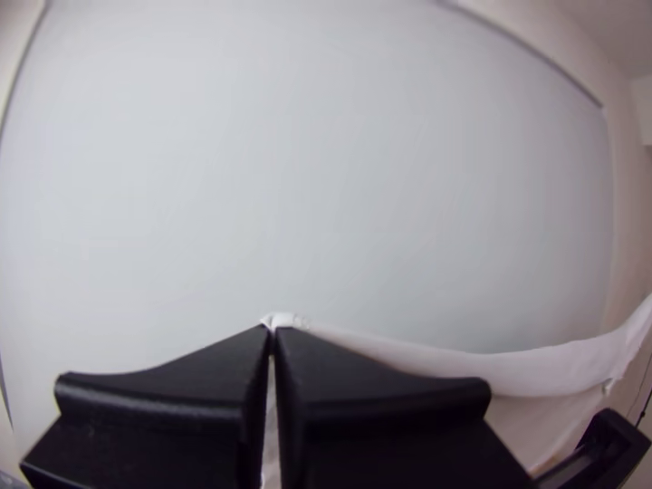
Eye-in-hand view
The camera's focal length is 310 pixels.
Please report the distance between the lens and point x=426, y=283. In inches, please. 24.0
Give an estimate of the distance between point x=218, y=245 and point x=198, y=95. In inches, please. 11.7
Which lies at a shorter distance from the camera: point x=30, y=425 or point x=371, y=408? point x=371, y=408
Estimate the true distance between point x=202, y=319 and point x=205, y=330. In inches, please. 0.9
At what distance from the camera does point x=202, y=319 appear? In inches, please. 20.5
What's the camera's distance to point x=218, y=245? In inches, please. 20.7
